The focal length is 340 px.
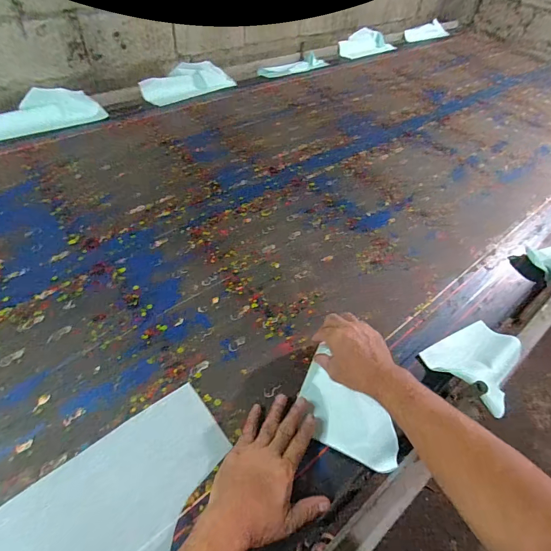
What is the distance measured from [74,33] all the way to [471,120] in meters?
1.51

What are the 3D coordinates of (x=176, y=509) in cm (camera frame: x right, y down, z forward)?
(-13.0, 30.7, 44.5)

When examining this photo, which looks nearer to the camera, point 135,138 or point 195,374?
point 195,374

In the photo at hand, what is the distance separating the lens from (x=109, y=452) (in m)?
0.48

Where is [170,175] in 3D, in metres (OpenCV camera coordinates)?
(-0.275, -0.262, 0.892)

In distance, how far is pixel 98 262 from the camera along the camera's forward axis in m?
0.69

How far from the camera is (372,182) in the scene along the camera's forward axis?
0.94m

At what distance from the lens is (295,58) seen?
1428mm

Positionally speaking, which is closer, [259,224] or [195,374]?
[195,374]

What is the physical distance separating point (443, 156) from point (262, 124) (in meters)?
0.58

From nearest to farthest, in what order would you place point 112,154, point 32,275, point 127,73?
point 32,275 < point 112,154 < point 127,73

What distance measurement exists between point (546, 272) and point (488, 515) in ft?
2.10

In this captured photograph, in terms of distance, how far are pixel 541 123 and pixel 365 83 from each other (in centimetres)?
68.6

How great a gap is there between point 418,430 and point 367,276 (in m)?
0.36

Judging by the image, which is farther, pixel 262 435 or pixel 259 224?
pixel 259 224

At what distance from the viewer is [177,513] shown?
44.2 cm

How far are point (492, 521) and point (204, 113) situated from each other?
1203 millimetres

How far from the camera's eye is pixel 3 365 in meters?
0.55

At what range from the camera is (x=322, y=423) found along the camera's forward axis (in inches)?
20.73

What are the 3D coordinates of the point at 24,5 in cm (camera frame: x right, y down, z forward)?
(-84.7, -91.0, 114.6)

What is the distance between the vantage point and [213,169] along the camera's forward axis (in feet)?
3.02

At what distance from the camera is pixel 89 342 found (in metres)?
0.58

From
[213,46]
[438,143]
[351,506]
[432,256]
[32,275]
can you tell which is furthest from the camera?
[213,46]
